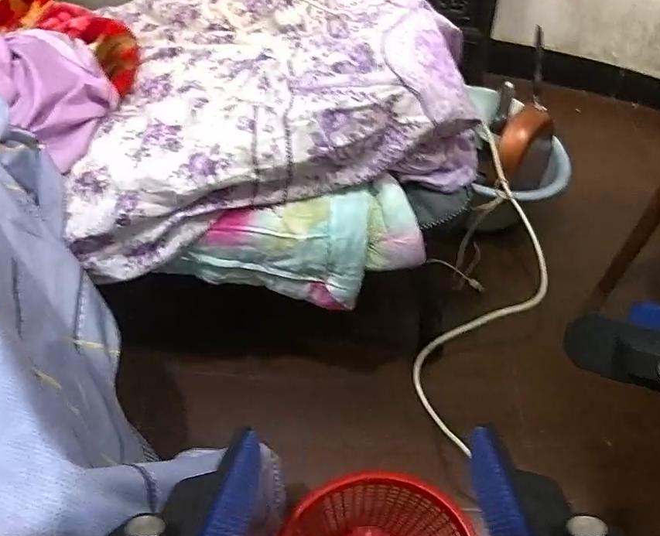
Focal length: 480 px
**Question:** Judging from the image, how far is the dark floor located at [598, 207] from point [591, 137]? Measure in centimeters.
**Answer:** 33.7 centimeters

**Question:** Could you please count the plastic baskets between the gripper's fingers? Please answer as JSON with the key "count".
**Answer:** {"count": 1}

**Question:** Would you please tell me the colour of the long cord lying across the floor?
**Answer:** White or cream

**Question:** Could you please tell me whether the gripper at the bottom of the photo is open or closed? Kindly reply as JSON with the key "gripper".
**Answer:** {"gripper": "open"}

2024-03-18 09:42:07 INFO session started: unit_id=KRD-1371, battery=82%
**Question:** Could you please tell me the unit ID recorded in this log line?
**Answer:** KRD-1371

